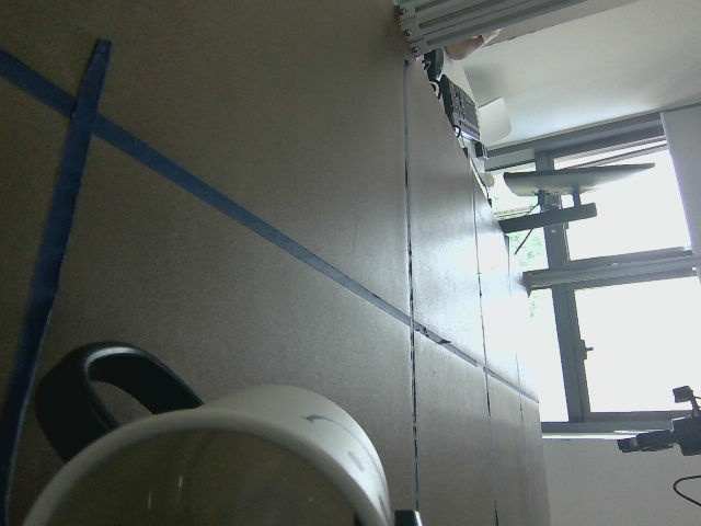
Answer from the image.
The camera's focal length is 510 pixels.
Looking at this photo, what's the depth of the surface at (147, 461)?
Approx. 14.1 cm.
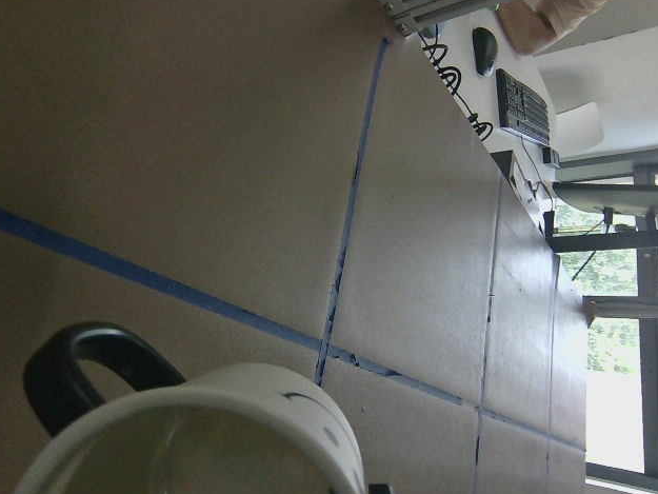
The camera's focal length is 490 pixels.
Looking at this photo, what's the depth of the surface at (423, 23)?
Approx. 53.2 cm.
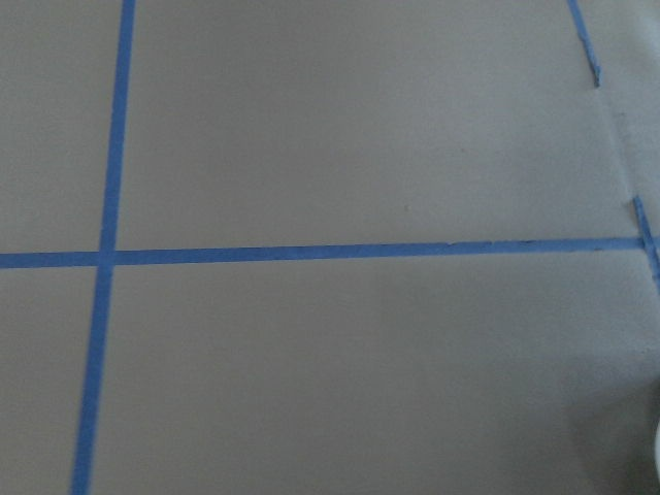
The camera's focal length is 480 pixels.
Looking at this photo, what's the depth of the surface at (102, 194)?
Approx. 32.5 cm.
